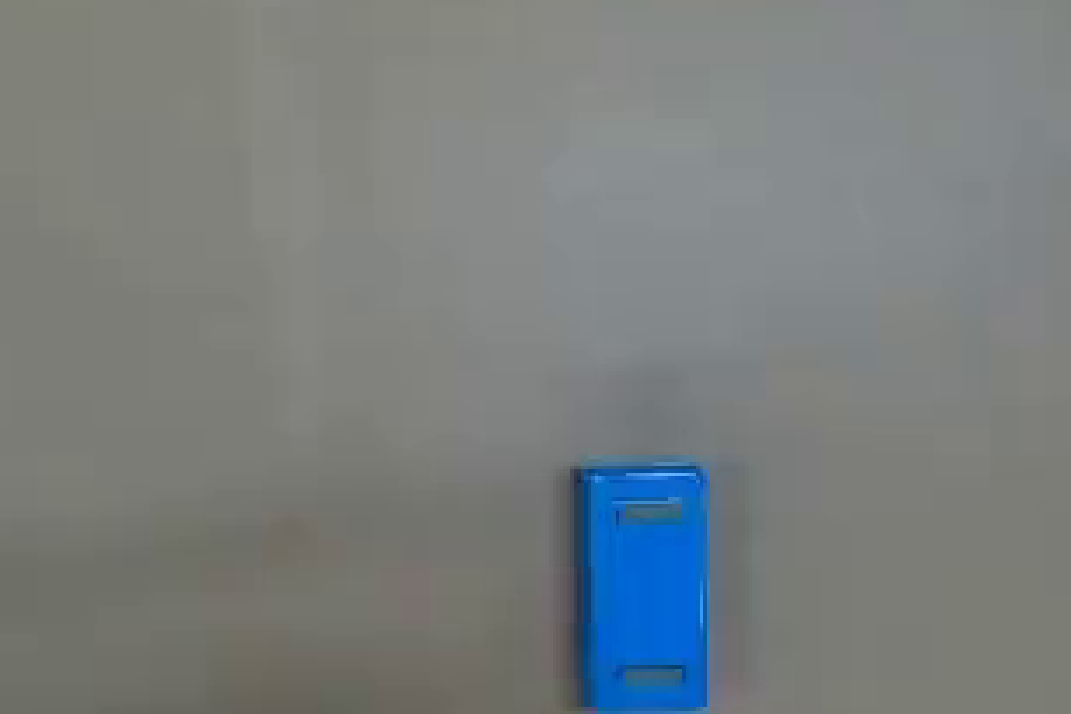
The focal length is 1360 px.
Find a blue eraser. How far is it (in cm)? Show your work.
Location: (638, 509)
Edge pixels: (641, 466), (645, 711)
Size in the image = √((645 − 641)² + (711 − 466)²) = 245 px
Real size ≈ 10.8 cm
Depth = focal length × real size / size in the image = 1360 × 10.8 / 245 = 60.0 cm
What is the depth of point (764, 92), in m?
0.597
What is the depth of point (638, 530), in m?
0.585
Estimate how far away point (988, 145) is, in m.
0.604
